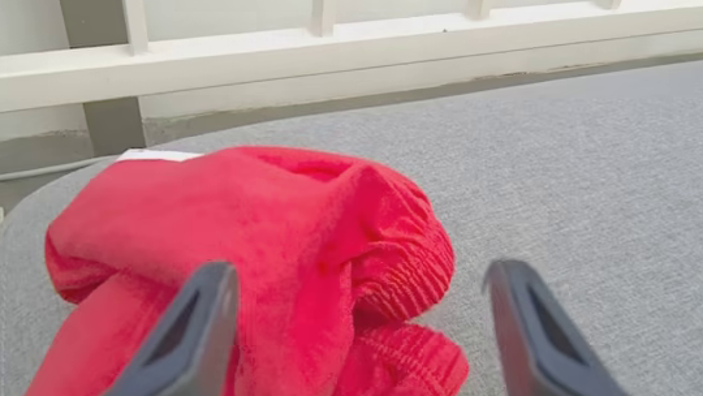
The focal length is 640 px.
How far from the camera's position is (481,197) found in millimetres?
274

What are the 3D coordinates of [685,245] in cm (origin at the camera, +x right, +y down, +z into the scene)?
(13.3, 1.9, 25.5)

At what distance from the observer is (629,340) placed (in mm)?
215

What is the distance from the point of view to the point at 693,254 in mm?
251

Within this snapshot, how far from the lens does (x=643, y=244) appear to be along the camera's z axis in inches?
9.99

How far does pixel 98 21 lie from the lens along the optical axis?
2.026 ft

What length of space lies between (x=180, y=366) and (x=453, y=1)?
73.1cm

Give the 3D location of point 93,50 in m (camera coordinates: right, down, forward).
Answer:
(-0.265, -0.151, 0.650)

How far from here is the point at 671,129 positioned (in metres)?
0.326

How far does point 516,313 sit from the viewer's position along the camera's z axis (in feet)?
0.311

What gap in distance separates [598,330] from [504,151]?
0.351 ft

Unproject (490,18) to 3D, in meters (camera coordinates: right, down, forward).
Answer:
(0.165, -0.213, 0.774)

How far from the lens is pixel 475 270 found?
0.240m

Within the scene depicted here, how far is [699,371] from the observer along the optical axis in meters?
0.206
